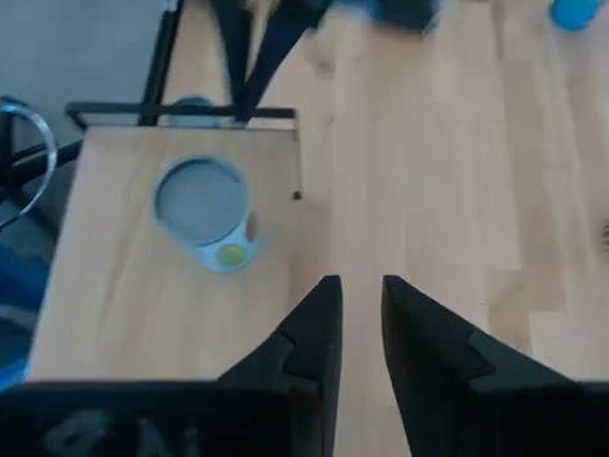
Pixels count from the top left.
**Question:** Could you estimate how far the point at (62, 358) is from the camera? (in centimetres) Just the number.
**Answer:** 31.7

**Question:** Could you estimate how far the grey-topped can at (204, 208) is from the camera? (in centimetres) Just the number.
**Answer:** 27.6

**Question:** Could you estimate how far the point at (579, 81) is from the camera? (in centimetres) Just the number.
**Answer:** 57.7

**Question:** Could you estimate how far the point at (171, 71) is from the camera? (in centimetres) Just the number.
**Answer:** 59.0

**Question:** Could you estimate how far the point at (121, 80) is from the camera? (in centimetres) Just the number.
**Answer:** 156.4

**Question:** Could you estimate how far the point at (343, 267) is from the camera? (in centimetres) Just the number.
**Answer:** 49.2

